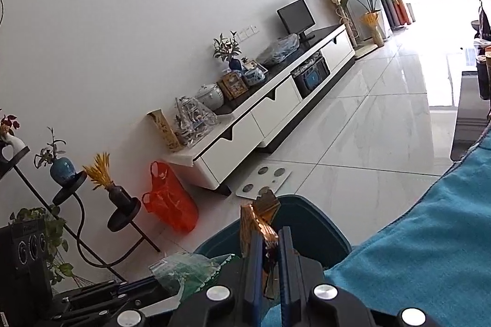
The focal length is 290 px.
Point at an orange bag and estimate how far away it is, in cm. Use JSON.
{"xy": [168, 200], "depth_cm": 157.1}
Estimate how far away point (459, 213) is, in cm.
18.9
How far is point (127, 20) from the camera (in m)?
1.530
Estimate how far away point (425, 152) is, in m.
1.311
